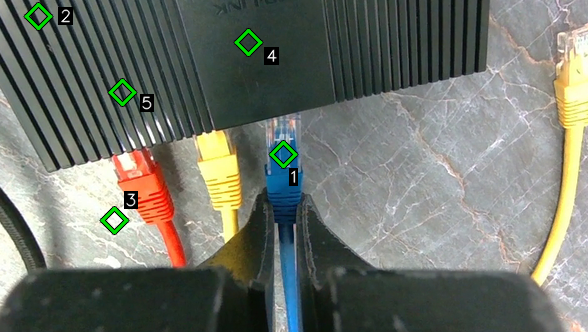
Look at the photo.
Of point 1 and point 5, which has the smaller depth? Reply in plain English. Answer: That would be point 5.
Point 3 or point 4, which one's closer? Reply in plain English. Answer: I'd say point 4.
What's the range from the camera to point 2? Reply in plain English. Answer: I'd estimate 88 mm.
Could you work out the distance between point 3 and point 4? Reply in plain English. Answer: About 94 mm, straight-line.
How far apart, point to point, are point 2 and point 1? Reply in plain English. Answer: Around 77 mm.
